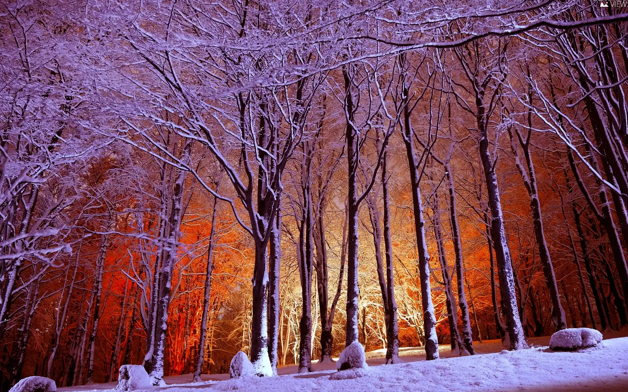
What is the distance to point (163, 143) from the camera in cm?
1291

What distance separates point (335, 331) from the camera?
25658 mm

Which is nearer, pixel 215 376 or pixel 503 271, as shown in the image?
pixel 503 271

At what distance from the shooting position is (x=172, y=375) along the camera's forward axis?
17.2 metres

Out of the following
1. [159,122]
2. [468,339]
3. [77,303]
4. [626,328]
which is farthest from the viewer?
[77,303]

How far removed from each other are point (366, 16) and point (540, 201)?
64.9 feet

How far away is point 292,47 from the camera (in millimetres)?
6415

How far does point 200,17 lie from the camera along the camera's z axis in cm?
835

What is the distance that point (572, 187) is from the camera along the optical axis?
16.4m

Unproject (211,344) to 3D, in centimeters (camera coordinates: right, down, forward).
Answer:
(-680, 989, 2323)

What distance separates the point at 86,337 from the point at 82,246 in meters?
4.85

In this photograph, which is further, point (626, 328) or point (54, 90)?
point (626, 328)

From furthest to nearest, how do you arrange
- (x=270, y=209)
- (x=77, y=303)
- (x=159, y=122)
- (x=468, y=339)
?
(x=77, y=303) > (x=468, y=339) > (x=270, y=209) > (x=159, y=122)

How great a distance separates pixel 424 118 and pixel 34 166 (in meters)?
13.9

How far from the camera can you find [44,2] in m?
8.10

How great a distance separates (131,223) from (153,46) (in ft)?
53.3

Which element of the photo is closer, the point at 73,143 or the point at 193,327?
the point at 73,143

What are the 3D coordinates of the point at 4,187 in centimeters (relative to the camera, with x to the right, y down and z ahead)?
(-716, -19, 801)

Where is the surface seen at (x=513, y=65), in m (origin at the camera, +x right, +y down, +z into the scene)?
(6.50, -4.25, 11.79)

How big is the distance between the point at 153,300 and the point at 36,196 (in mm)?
4991

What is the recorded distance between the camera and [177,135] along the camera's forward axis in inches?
517

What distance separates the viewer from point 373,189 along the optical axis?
14.7 meters

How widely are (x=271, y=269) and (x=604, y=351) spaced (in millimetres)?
6913
